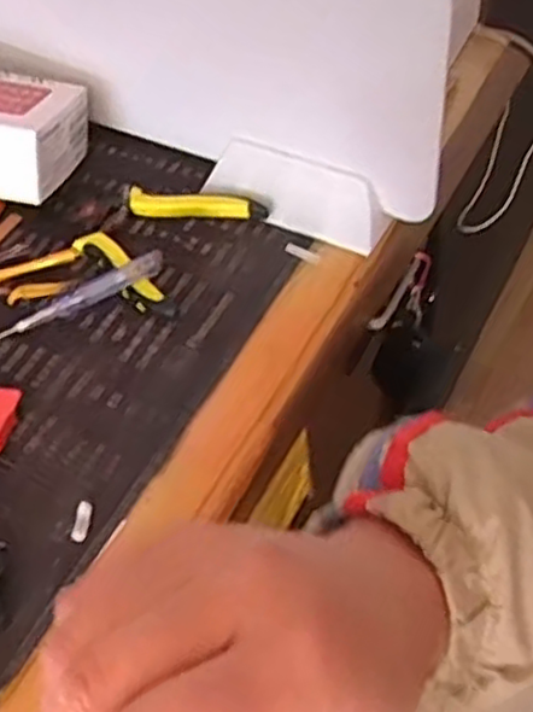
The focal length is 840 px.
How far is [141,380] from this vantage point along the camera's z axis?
51.3 cm

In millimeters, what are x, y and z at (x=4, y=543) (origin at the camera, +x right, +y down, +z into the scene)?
(-137, 97, 445)

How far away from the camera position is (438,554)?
0.274m

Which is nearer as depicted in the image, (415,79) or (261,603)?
(261,603)

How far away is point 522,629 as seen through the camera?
0.911 ft

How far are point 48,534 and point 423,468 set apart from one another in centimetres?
23.1

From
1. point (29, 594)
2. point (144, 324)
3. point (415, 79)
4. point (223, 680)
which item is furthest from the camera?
point (144, 324)

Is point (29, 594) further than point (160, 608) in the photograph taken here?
Yes

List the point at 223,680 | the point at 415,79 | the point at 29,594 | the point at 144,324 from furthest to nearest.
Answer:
the point at 144,324, the point at 415,79, the point at 29,594, the point at 223,680

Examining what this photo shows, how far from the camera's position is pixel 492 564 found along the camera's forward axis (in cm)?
28.1

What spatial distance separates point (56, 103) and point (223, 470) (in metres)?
0.299

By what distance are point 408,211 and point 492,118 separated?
0.312m

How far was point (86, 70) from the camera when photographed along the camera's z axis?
2.054 ft

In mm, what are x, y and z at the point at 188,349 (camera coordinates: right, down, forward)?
(-49, -4, 527)

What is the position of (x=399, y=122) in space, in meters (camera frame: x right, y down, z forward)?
(0.082, -0.143, 0.510)

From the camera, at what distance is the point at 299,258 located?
1.848ft

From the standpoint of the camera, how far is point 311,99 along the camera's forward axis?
53.5 centimetres

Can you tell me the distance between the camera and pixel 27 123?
552 mm

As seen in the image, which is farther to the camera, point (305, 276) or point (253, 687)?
point (305, 276)

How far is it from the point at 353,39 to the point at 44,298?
253mm

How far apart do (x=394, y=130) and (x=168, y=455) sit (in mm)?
241

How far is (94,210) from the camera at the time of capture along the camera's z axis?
0.589 metres

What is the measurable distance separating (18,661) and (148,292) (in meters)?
0.230
